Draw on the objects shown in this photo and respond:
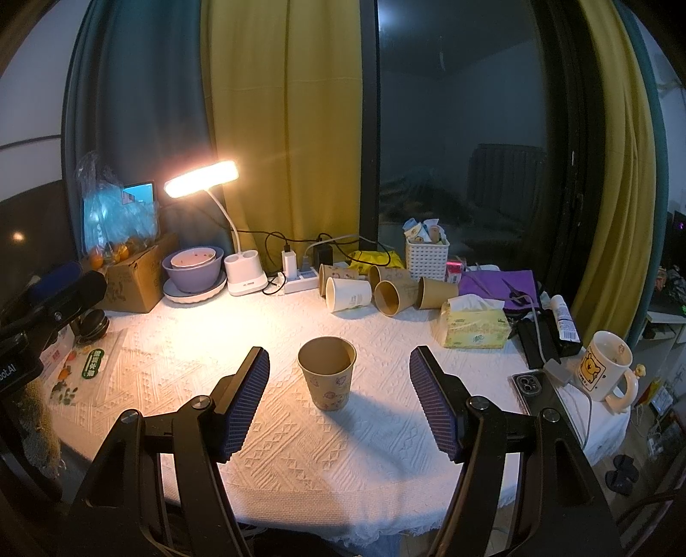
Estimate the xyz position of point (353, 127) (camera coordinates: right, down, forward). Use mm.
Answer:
(33, -364, 543)

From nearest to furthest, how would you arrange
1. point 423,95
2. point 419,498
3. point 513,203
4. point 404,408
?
1. point 419,498
2. point 404,408
3. point 423,95
4. point 513,203

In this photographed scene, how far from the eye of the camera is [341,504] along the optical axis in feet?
0.677

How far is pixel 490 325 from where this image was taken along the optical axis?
1.308 feet

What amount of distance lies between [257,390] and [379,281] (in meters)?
0.513

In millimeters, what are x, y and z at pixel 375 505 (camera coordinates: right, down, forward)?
(38, 238, 204)

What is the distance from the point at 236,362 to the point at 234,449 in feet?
1.223

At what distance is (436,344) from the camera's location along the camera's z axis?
0.445 metres

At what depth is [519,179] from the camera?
2.872 feet

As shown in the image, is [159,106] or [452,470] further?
[159,106]

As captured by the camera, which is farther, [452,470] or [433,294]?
[433,294]

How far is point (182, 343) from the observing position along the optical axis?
430 mm

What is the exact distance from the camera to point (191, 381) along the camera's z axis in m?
0.351

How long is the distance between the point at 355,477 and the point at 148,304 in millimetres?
567

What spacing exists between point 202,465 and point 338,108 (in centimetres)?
65.3

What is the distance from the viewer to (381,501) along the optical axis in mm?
208

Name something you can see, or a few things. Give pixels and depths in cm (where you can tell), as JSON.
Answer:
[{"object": "brown paper cup", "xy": [327, 372]}, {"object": "lit desk lamp", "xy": [202, 179], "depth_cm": 42.8}]

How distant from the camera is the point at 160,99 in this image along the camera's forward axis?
0.426 m
